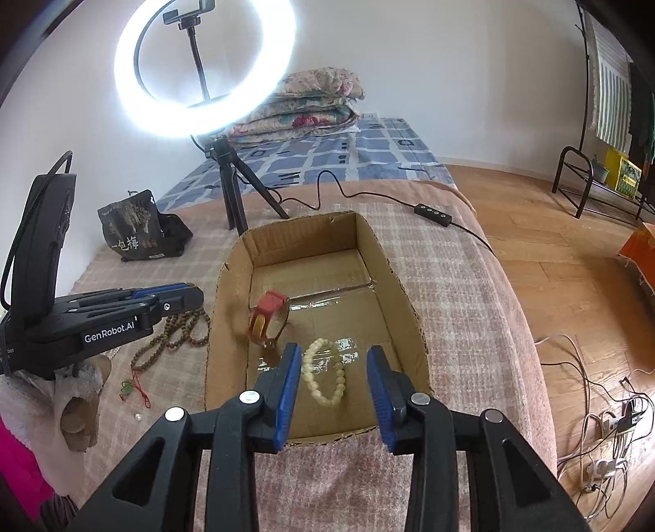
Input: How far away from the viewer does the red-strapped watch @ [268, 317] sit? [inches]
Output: 9.3
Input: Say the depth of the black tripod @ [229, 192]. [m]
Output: 0.341
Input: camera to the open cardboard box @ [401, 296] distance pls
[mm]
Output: 218
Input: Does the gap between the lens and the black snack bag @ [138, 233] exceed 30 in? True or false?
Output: False
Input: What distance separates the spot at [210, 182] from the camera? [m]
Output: 0.739
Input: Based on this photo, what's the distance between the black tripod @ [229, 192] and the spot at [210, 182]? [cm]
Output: 51.6
